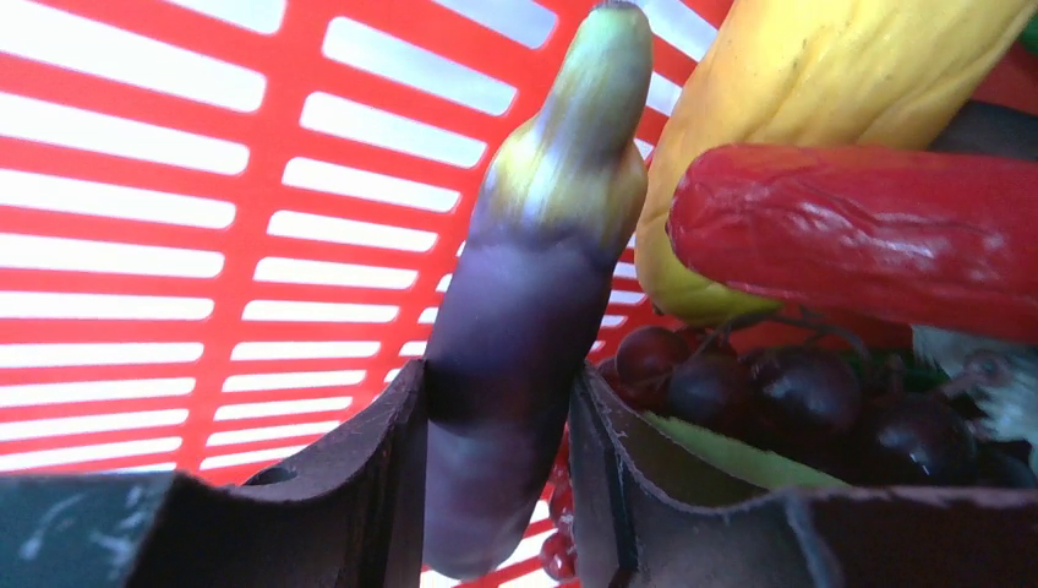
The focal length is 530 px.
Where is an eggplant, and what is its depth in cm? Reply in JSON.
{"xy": [560, 201], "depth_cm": 9.5}
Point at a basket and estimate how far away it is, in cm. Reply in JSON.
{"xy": [250, 141], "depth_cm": 10.3}
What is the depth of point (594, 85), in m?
0.08
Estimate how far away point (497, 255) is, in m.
0.11
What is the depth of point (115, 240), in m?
0.11
